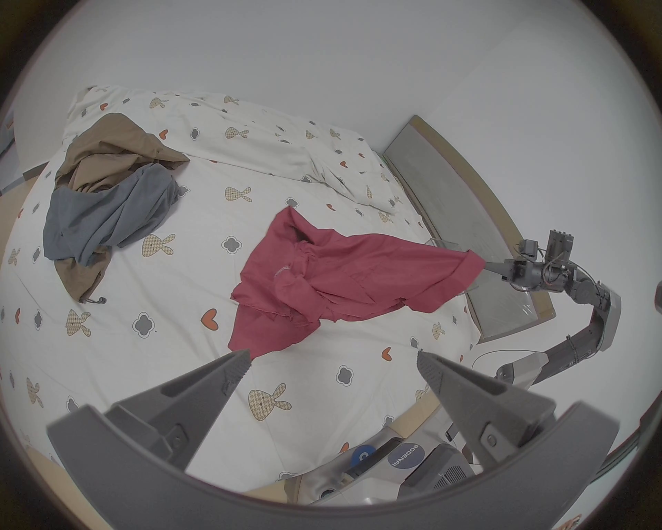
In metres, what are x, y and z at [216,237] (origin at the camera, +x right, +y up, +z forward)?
(-0.276, 0.068, 0.386)

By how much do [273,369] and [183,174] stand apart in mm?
590

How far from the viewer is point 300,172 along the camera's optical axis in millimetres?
617

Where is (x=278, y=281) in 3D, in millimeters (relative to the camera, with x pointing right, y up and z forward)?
(-112, -33, 375)

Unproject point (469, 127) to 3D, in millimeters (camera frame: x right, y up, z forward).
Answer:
(906, 906, 791)

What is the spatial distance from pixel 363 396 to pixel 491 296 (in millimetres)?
827

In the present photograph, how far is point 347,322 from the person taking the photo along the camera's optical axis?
448 mm

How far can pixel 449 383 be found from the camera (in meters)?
0.059

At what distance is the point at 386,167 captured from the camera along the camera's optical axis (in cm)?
120.1

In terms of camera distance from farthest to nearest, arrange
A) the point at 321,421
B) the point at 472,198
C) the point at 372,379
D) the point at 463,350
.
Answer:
the point at 472,198
the point at 463,350
the point at 372,379
the point at 321,421

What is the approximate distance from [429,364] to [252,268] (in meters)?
0.373

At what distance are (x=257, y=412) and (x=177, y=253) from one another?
0.369m

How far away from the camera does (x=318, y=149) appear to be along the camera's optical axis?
0.722 meters

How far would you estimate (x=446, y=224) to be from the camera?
0.921 m

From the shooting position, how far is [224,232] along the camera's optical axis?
40.3 centimetres

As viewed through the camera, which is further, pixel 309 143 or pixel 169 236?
pixel 309 143

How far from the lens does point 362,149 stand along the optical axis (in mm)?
921

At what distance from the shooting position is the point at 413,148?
41.27 inches

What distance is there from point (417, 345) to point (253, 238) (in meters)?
0.594

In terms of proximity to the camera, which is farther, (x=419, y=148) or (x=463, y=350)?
(x=419, y=148)

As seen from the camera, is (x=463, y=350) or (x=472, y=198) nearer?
(x=463, y=350)

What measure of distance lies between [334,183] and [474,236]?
771mm

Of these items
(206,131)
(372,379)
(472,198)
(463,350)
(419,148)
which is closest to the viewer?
(372,379)
